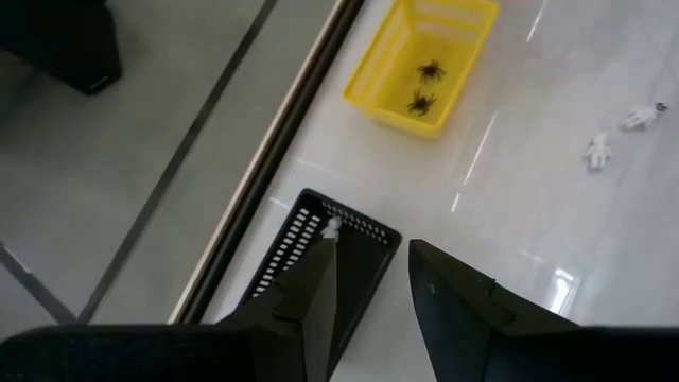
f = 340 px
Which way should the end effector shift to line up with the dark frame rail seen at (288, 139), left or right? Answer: Left
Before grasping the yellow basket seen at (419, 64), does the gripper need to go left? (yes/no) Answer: No
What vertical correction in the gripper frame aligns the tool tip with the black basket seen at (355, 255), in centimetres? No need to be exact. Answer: Down: 13 cm
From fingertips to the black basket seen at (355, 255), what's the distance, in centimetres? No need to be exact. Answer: 25 cm
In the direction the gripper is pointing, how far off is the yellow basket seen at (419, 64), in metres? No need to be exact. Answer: 0.34 m
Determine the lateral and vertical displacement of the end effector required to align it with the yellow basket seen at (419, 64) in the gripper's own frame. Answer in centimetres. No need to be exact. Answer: Right: 8 cm, up: 6 cm
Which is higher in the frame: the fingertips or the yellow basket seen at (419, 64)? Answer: The yellow basket seen at (419, 64)
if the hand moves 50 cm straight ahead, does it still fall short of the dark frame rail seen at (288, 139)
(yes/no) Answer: No
